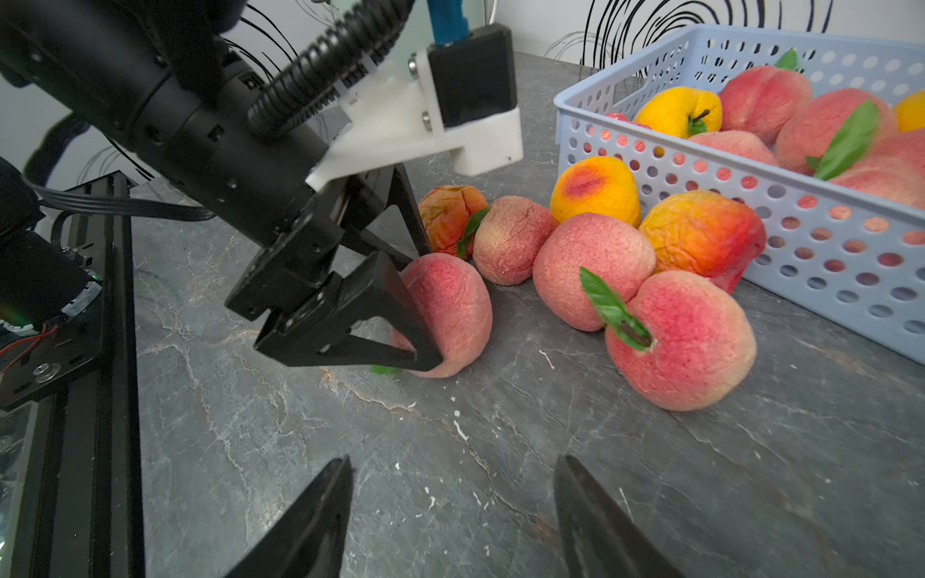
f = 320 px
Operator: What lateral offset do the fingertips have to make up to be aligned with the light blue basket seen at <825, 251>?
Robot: Roughly 224 mm to the right.
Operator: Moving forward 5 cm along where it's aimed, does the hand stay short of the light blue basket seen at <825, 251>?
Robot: yes
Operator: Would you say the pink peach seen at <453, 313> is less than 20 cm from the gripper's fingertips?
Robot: yes
